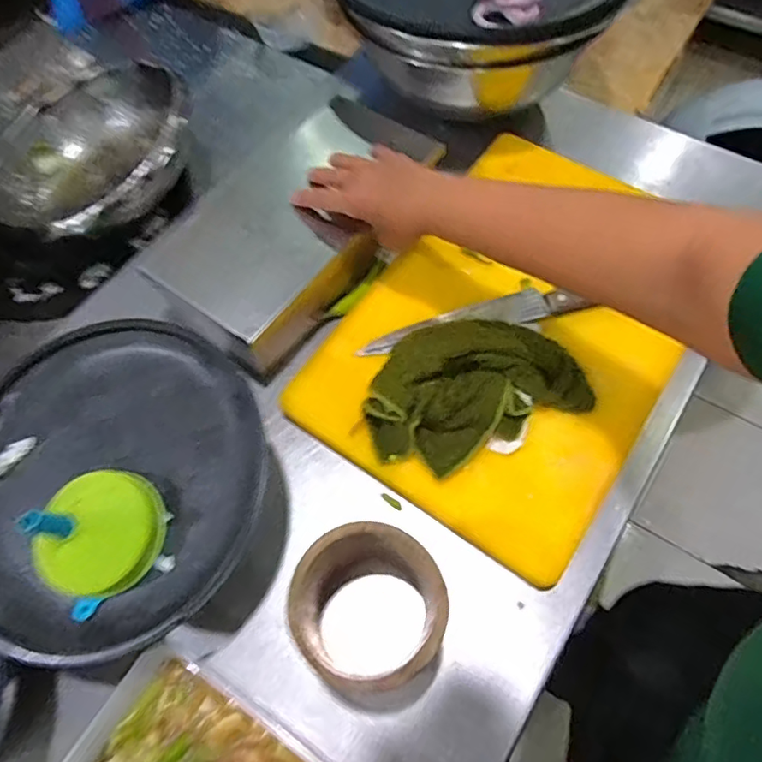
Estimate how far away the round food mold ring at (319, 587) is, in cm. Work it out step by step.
Edge pixels: (367, 521), (367, 693)
Real span ≈ 12.7 cm
Apparent span = 693 - 521 = 172 px
Focal length ≈ 550 px
Depth = focal length · real span / apparent span = 550 · 12.7 / 172 = 40.6 cm
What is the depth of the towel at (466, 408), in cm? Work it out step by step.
Edge pixels: (372, 442), (568, 353)
Real span ≈ 19.7 cm
Apparent span = √((568 - 372)² + (442 - 353)²) = 215 px
Depth = focal length · real span / apparent span = 550 · 19.7 / 215 = 50.4 cm
